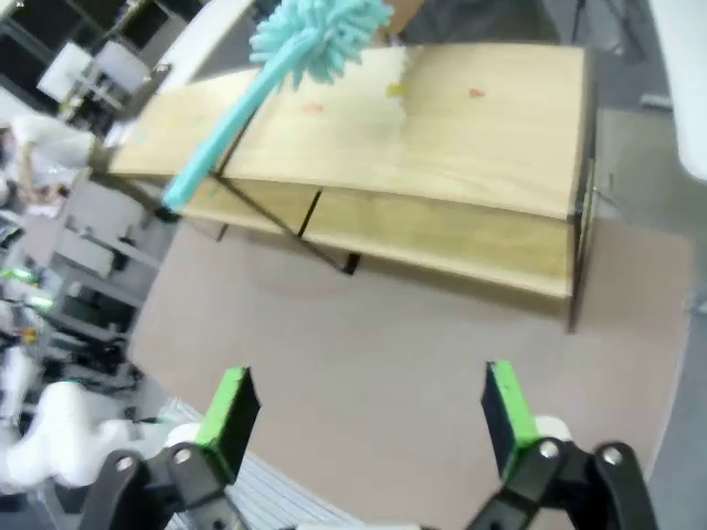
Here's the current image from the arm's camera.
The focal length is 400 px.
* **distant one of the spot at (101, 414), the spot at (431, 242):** the spot at (101, 414)
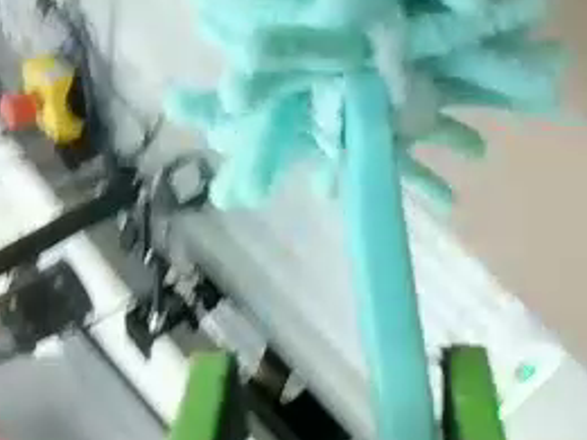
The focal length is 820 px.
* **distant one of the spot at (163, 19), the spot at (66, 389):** the spot at (66, 389)
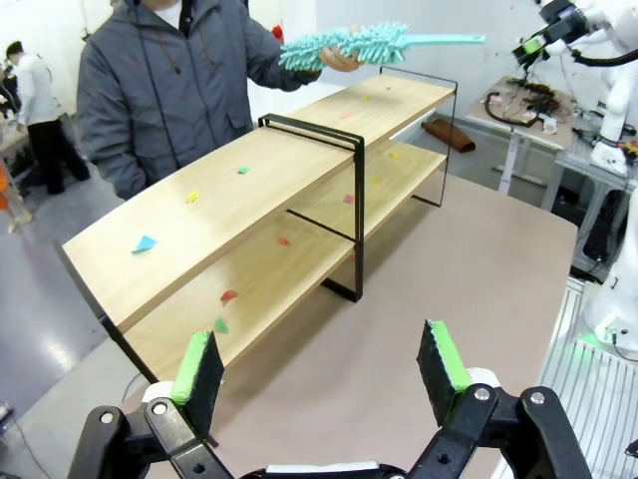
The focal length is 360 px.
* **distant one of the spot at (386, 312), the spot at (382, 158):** the spot at (382, 158)
